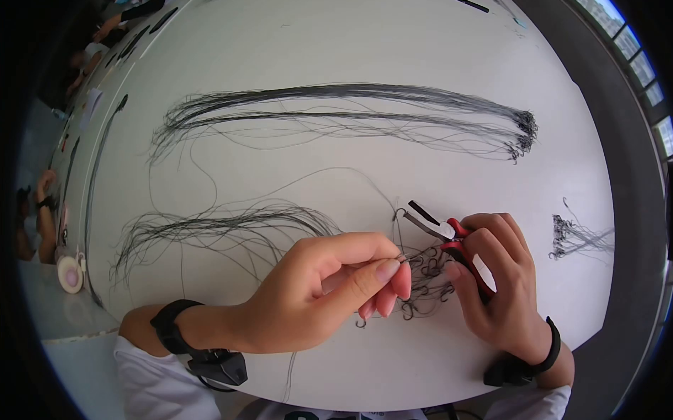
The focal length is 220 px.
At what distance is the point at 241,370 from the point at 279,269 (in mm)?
136

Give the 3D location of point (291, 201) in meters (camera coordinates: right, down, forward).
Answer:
(-0.041, -0.007, 0.198)

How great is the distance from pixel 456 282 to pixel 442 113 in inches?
6.96

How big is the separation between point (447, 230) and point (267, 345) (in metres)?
0.14

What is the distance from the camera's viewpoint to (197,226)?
0.663 feet

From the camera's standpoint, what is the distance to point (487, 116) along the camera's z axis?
0.20 meters

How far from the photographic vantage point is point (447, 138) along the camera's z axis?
19.9cm

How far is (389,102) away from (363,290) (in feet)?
0.62

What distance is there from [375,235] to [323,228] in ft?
0.25

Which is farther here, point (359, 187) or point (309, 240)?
point (359, 187)

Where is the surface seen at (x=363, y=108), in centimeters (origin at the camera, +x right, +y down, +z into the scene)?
(2.8, -10.6, 21.0)

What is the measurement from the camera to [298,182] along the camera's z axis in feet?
0.65

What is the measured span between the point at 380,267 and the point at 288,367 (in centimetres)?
15.6

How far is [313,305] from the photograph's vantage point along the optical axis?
10.3 centimetres

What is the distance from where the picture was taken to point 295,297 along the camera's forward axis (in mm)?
104

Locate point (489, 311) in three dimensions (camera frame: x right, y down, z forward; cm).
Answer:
(11.2, 7.6, 12.0)

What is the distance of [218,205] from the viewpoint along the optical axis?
202mm

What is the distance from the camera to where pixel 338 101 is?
213 mm

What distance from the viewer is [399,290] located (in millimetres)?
116
